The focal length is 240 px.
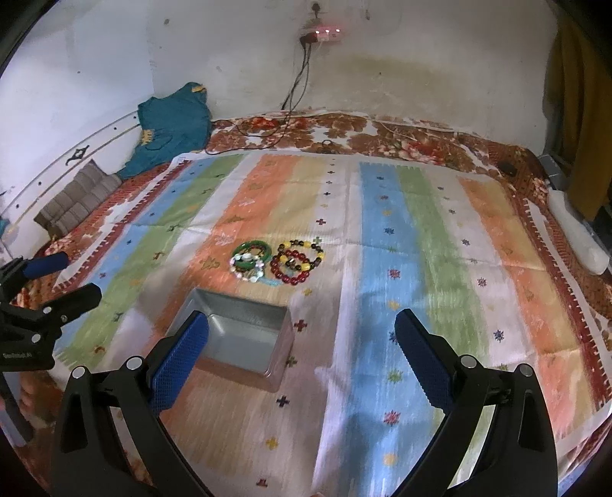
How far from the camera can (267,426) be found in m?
0.215

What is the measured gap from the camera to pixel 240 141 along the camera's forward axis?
85.8 centimetres

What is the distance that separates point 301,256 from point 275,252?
51 mm

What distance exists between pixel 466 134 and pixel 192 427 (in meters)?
1.265

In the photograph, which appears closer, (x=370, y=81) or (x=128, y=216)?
(x=128, y=216)

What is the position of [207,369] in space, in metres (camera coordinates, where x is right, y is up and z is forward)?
(-0.127, -0.154, 0.258)

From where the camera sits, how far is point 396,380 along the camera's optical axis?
0.840ft

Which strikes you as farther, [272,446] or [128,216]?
[128,216]

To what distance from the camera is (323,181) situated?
0.611 meters

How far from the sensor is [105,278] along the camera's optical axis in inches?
15.04

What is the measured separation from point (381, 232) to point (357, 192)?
0.151m

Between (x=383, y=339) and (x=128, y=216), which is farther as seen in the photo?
(x=128, y=216)

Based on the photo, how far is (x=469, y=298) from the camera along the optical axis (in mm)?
333

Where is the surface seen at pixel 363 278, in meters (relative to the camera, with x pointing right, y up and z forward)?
(0.096, -0.046, 0.379)

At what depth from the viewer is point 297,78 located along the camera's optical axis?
2.734 feet

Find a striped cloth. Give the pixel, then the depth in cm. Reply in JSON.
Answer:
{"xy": [402, 237], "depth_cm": 44.8}

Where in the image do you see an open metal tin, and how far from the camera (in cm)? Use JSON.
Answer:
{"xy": [237, 337], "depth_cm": 31.0}

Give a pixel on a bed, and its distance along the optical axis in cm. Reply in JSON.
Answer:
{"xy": [420, 145], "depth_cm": 75.3}

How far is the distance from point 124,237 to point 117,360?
354 mm

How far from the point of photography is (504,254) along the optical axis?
40.1cm
